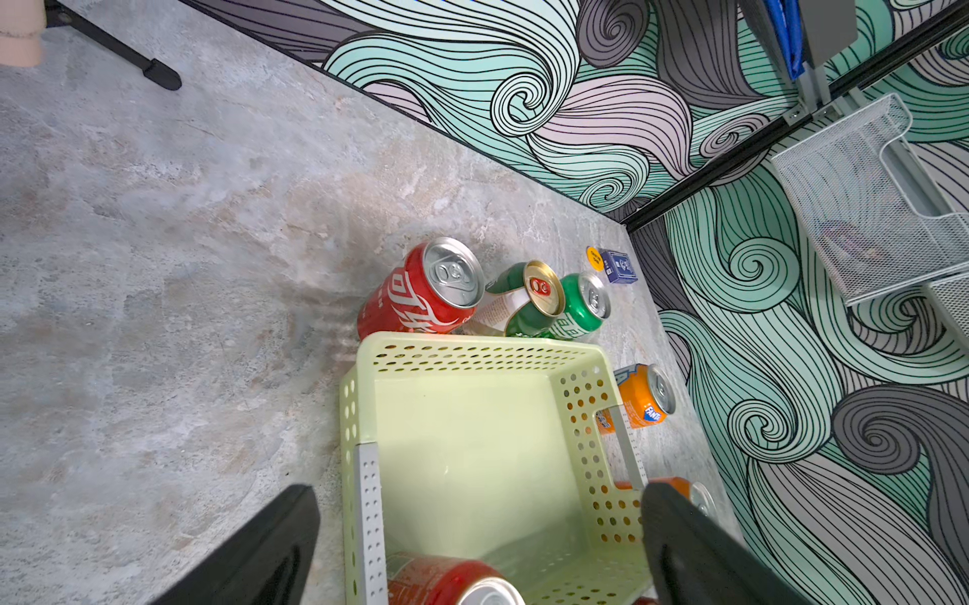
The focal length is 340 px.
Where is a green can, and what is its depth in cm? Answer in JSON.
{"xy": [583, 316], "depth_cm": 35.3}
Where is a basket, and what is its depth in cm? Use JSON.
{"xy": [486, 480], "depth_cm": 32.7}
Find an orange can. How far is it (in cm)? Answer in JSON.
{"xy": [647, 396], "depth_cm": 36.4}
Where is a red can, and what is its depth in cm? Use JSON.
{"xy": [429, 295], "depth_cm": 23.3}
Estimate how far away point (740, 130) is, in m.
0.683
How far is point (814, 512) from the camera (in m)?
0.616
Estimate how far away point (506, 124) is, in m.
0.564
